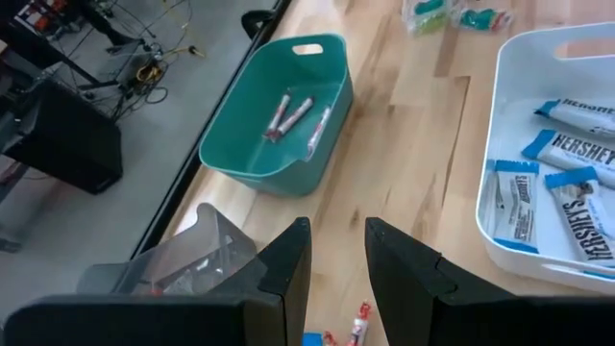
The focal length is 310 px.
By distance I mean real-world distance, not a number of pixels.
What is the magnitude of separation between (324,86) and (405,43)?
126 millimetres

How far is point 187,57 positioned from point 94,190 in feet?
4.295

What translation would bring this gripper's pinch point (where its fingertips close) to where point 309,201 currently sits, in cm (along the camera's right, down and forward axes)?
(-1.0, 1.1, 26.1)

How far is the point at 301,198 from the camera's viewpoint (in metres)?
0.377

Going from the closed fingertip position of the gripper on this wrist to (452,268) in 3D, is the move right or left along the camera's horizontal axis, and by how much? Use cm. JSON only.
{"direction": "right", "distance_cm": 2.1}

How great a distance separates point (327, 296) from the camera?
306 millimetres

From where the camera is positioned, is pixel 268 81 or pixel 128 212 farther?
pixel 128 212

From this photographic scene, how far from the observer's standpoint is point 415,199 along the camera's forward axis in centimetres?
31.6

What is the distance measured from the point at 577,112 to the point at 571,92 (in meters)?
0.031

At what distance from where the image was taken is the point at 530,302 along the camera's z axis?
0.037 m

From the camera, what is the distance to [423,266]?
7.0 centimetres

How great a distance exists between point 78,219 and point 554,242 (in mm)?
2595

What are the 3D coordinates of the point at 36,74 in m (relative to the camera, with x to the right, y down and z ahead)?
(-1.933, -0.714, 2.171)

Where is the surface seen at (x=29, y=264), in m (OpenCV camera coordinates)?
(-1.903, 0.603, 2.087)

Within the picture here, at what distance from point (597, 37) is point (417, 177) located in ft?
0.588

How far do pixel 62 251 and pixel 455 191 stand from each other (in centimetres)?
248.4

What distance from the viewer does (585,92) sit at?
0.281 metres

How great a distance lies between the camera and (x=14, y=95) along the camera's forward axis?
2230 millimetres

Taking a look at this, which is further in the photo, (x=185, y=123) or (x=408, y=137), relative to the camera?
(x=185, y=123)

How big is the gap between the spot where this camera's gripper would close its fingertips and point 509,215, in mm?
215

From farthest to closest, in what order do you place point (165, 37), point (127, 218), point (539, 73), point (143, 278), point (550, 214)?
point (165, 37) > point (127, 218) > point (143, 278) > point (539, 73) > point (550, 214)

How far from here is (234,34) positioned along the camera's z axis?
2496 mm

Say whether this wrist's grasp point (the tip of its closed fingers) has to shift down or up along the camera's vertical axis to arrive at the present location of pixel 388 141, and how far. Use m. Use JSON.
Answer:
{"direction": "up", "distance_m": 0.059}

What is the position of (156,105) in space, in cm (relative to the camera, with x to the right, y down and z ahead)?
(-122.9, -56.3, 246.9)

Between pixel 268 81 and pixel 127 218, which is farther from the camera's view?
pixel 127 218

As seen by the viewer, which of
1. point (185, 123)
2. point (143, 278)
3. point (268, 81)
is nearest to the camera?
point (143, 278)

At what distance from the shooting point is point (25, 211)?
246.8 centimetres
